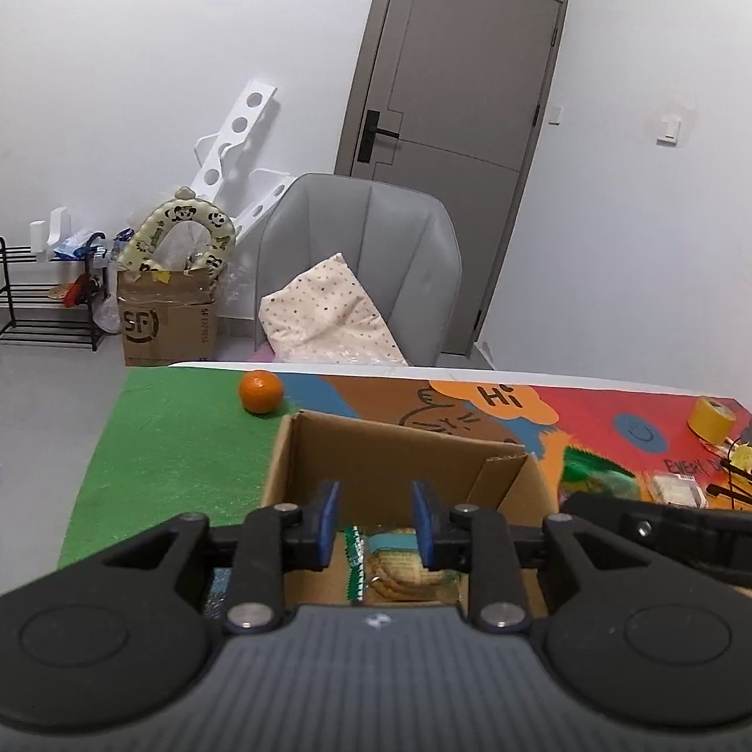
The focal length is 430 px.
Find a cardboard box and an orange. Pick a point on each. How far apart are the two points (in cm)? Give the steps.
Cardboard box: pixel (167, 309), depth ≈ 150.4 cm
Orange: pixel (260, 387), depth ≈ 39.6 cm
Gap across the image ≈ 75.7 cm
Depth gap = 150.4 - 39.6 = 110.8 cm
Distance = √(gap across the image² + depth gap²) = √(75.7² + 110.8²) = 134.2 cm
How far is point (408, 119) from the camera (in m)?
1.586
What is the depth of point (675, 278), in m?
1.022
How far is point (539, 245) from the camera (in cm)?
171.8
